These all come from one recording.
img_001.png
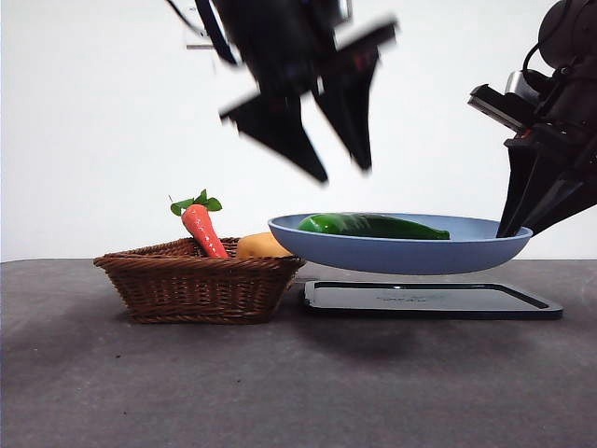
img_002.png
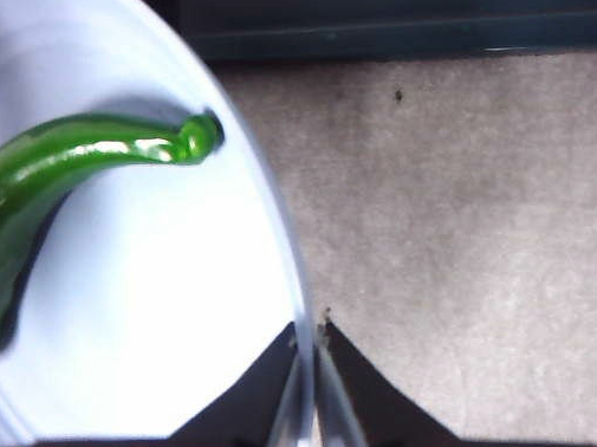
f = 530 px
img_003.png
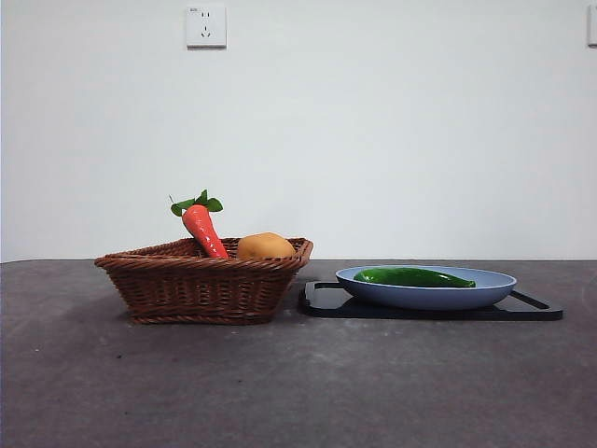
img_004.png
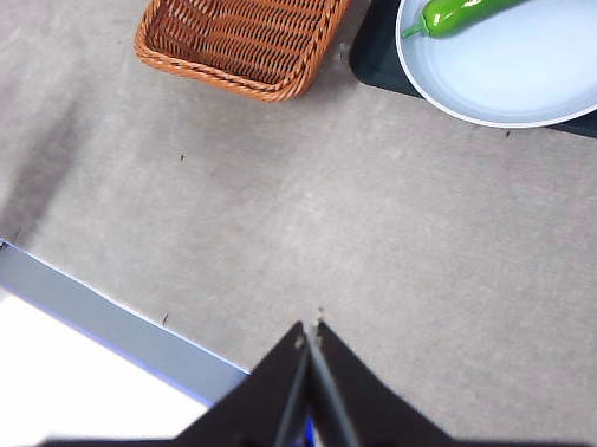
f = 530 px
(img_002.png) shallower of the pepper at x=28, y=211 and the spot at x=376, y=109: the pepper at x=28, y=211
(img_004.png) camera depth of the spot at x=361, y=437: 3 in
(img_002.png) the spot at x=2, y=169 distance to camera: 6 in
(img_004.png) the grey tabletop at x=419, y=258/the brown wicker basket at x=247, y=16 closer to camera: the grey tabletop
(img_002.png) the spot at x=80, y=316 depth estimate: 7 in
